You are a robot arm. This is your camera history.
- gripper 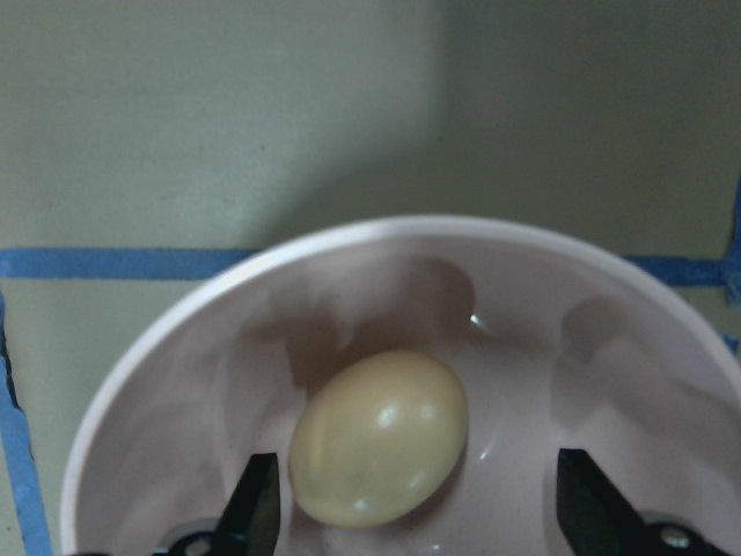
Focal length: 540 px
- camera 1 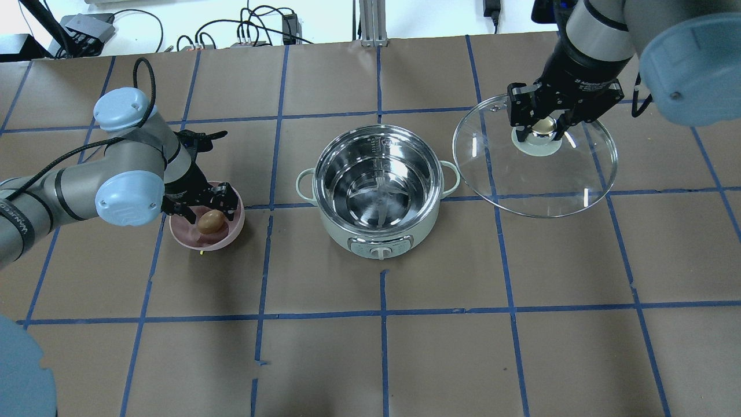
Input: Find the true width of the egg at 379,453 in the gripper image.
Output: 0.056 m
